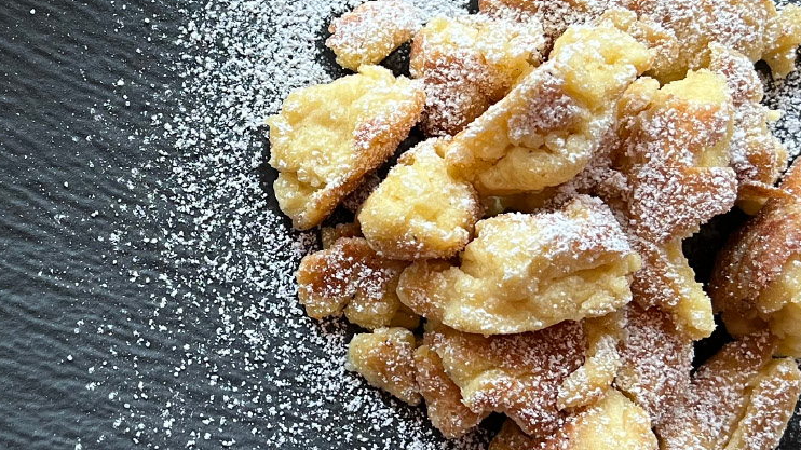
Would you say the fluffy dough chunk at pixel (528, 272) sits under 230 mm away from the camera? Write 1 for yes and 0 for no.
0
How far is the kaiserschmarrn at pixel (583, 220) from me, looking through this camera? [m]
0.389 m
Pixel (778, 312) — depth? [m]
0.410 m
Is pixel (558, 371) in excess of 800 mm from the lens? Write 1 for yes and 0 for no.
0
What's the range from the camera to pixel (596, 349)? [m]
0.403 m
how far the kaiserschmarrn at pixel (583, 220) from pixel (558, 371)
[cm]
3.7 cm
